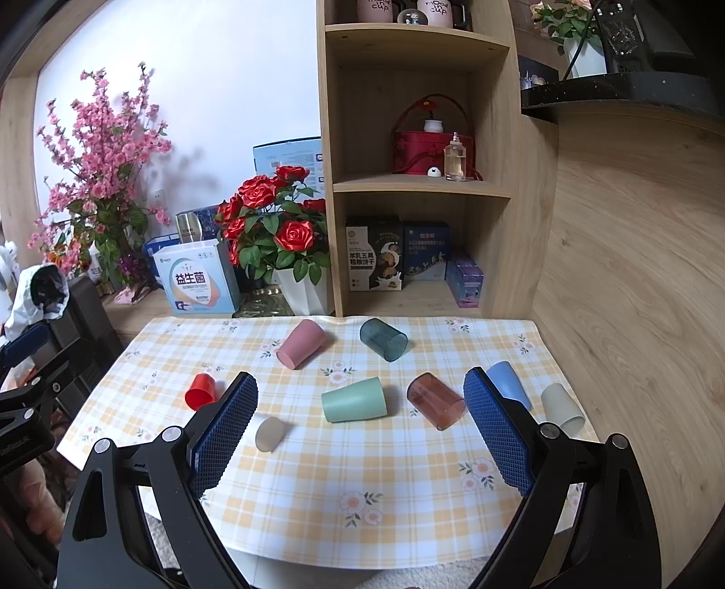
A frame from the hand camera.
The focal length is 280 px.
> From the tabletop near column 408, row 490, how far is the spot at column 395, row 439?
About 10.0 centimeters.
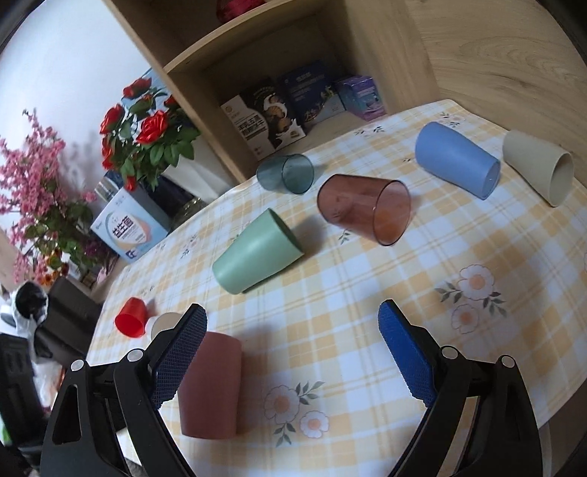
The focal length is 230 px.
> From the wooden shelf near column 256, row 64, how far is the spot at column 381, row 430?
About 90.9 centimeters.
